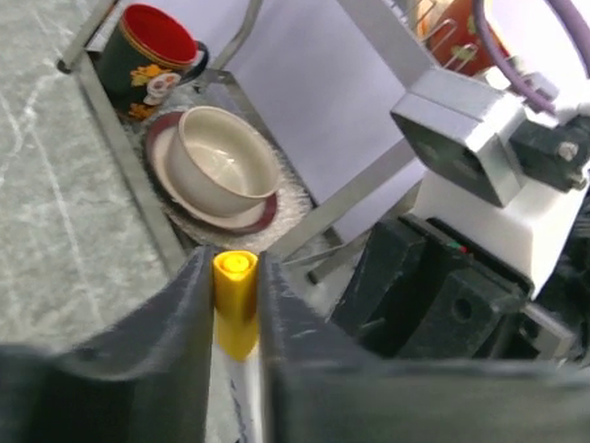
How far does the spot at pixel (x=381, y=306) lie from the point of view of this shot in cm? Answer: 19.8 centimetres
How far does the red mug located at (x=146, y=50) lie from the point of view of this shot in cm? Answer: 58.4 centimetres
How far does the white pen located at (x=242, y=395) lie from the point of view of this shot in cm? Answer: 15.8 centimetres
How far does the spot at pixel (x=16, y=87) lie from the point of view of this shot in cm? Answer: 58.5 centimetres
How far does the spot at pixel (x=310, y=186) lie from the point of view of this shot in cm? Answer: 93.3 centimetres
How far does the spot at pixel (x=448, y=129) lie from the point of view of this shot in cm? Answer: 16.7 centimetres
Can you tell if the spot at pixel (x=344, y=126) is more than 58 centimetres away from the camera? True or false? Answer: true
